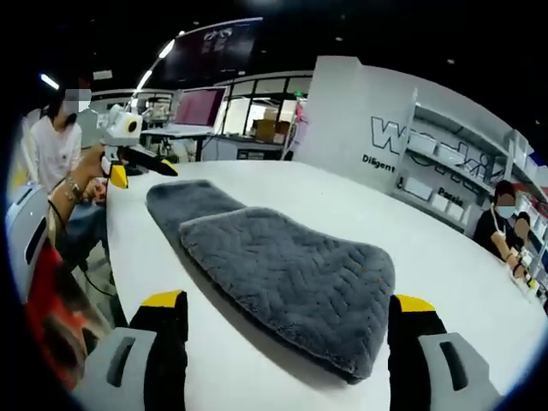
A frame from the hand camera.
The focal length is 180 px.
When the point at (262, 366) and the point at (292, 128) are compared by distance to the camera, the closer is the point at (262, 366).
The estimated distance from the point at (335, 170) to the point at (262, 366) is 2.810 m.
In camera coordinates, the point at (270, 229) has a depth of 0.259 m.
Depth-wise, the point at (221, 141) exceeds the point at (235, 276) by 2.124 m.
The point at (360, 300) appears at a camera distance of 0.145 m.
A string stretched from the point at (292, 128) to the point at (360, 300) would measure 2.856 m.
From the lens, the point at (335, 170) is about 2.682 m away.
